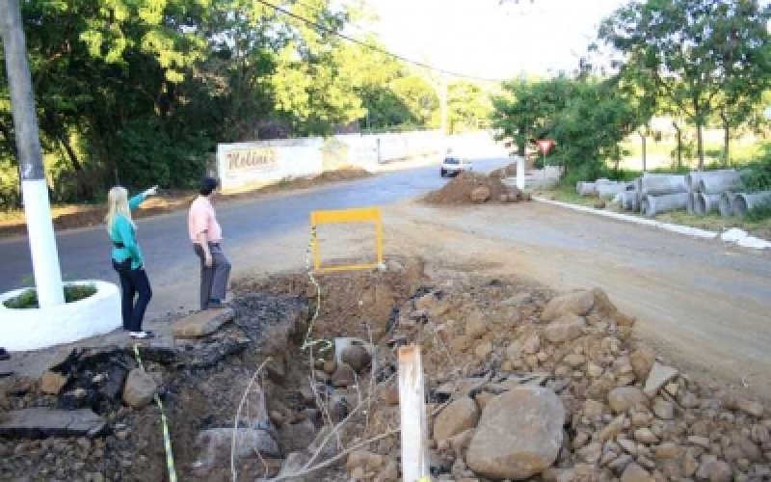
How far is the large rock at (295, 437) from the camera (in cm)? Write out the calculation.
Edge pixels: (278, 440), (316, 432)
Physical size: about 36.0 cm
Size in the image = sqrt((316 - 278)^2 + (440 - 432)^2) = 39 px
Focal length: about 650 px
Depth = focal length * physical size / size in the image = 650 * 36.0 / 39 = 600.0 cm
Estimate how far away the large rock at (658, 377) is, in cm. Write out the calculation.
Edge pixels: (666, 365), (652, 396)
Physical size: about 22.3 cm
Size in the image = sqrt((666 - 652)^2 + (396 - 365)^2) = 34 px
Depth = focal length * physical size / size in the image = 650 * 22.3 / 34 = 426.3 cm
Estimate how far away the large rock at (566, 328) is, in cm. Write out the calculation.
Edge pixels: (544, 334), (584, 322)
Physical size: about 32.3 cm
Size in the image = sqrt((584 - 544)^2 + (334 - 322)^2) = 42 px
Depth = focal length * physical size / size in the image = 650 * 32.3 / 42 = 499.9 cm
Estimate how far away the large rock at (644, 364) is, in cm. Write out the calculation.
Edge pixels: (642, 347), (642, 380)
Physical size: about 22.2 cm
Size in the image = 380 - 347 = 33 px
Depth = focal length * physical size / size in the image = 650 * 22.2 / 33 = 437.3 cm
